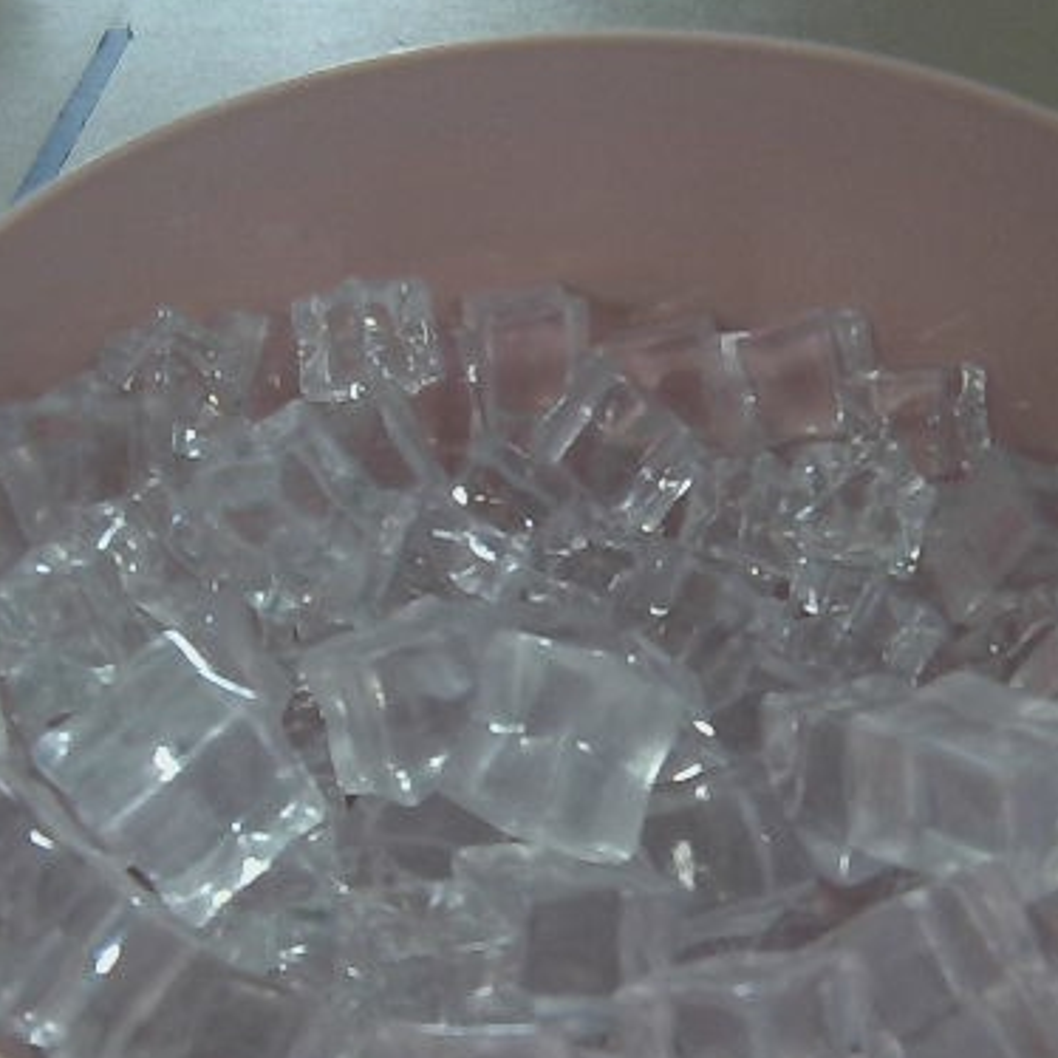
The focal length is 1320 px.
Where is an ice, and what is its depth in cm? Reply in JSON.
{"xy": [561, 748], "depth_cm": 16.9}
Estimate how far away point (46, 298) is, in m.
0.21
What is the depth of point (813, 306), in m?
0.24
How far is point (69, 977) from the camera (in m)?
0.14
